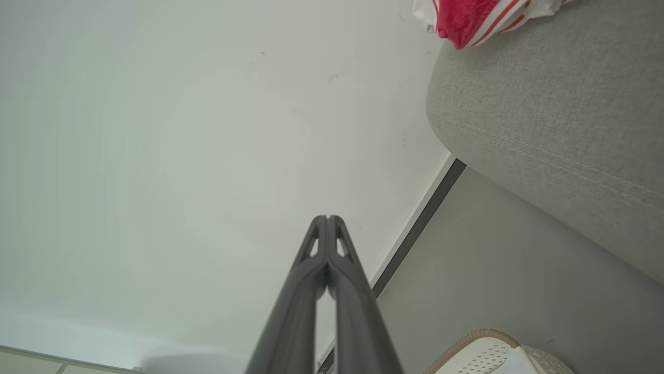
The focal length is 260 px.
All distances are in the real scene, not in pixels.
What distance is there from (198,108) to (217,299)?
61.5 cm

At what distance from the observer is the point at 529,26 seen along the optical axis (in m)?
0.203

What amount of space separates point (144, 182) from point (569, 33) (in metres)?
0.800

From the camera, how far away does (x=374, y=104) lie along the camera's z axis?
608 millimetres

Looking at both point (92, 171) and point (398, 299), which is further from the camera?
point (398, 299)

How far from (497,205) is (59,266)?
4.032 ft

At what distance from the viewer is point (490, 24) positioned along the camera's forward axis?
206mm

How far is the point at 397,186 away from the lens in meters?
0.726

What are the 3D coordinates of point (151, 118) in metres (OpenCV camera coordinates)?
(-0.409, -0.203, 0.567)

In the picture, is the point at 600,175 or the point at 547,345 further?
the point at 547,345

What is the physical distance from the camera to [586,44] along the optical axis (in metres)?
0.158

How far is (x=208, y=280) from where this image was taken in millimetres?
811

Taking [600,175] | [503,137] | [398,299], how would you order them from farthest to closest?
[398,299] → [503,137] → [600,175]

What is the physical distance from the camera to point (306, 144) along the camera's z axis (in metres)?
0.636

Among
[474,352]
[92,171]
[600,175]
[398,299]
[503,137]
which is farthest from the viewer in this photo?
[398,299]

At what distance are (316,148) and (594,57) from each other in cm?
53.6

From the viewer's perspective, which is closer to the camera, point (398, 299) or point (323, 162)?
point (323, 162)

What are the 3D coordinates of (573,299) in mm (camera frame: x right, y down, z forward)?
(401, 153, 399)

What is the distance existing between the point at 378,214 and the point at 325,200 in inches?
6.67

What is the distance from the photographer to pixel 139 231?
70.1cm

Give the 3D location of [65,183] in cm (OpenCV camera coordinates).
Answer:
(-67.4, -5.9, 61.2)

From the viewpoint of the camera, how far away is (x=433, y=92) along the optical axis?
0.357 m

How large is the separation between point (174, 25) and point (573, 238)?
85.0 centimetres
